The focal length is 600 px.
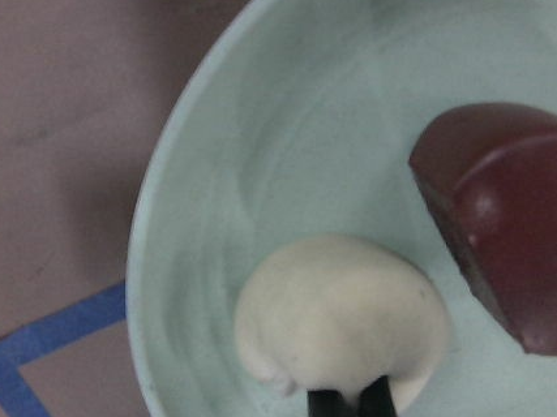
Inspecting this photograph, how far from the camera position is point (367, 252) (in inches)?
6.33

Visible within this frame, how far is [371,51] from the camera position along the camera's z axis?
0.14 m

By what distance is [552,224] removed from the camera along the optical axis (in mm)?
127

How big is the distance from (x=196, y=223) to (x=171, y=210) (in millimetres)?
11

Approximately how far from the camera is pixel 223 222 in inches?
5.92

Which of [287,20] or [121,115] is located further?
[121,115]

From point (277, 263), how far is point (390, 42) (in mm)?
63

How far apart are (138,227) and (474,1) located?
94mm

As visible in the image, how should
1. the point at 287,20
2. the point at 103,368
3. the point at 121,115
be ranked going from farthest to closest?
the point at 103,368 > the point at 121,115 > the point at 287,20

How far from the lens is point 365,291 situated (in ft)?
0.50

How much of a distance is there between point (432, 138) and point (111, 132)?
0.254 feet

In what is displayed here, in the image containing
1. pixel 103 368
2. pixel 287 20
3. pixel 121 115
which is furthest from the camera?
pixel 103 368

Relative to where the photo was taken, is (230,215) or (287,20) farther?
(230,215)

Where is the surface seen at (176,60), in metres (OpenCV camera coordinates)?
(-0.024, -0.035, 0.142)

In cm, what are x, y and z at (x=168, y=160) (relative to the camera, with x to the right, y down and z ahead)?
(-2.2, -1.0, 12.4)

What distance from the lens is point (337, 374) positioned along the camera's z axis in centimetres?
14.4

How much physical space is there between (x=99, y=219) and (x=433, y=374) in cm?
10.9

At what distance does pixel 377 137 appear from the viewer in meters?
0.15

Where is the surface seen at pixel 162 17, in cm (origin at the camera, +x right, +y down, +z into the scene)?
(-2.6, -4.4, 13.8)

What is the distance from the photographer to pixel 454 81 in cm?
15.0

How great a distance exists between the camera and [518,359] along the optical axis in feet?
0.62

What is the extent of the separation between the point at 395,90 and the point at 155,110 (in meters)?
0.06

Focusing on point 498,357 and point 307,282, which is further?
point 498,357
